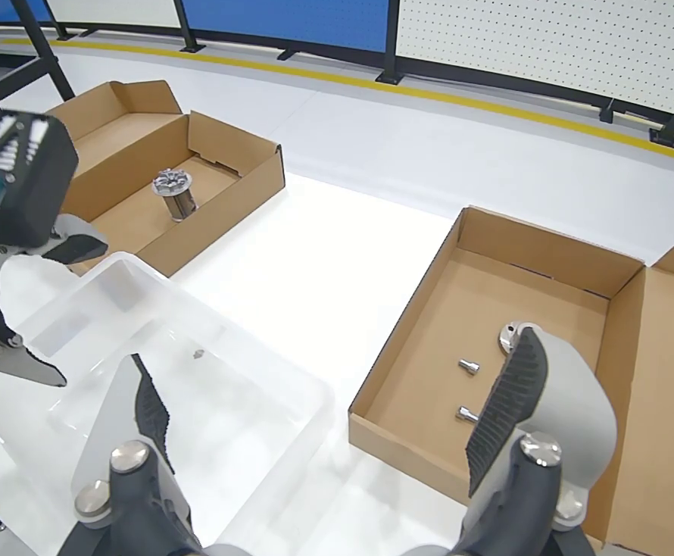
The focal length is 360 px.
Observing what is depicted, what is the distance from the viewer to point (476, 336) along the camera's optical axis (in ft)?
1.289

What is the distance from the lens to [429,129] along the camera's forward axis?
4.955 ft

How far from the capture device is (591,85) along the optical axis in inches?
57.93

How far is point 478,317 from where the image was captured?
1.338 ft

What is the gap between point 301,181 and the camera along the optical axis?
0.598m

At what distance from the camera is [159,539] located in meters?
0.060

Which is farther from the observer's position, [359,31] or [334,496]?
[359,31]

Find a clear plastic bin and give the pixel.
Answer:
[262,371]

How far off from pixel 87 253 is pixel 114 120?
0.556m

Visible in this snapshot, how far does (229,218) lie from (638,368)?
49.9cm

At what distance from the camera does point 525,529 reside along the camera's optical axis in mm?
60

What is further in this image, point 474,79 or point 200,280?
point 474,79

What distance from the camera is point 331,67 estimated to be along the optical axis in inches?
74.80

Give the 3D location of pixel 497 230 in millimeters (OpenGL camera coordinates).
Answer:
(193, 55, -435)

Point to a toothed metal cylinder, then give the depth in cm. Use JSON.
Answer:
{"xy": [174, 191], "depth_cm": 50.4}

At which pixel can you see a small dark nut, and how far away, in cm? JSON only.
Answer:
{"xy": [198, 355], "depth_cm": 40.4}

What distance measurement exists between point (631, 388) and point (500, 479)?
30.1 centimetres

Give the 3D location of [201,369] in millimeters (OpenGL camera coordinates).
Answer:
(-149, -102, -394)

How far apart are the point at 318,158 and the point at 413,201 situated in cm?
42.6

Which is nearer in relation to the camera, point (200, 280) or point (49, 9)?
point (200, 280)
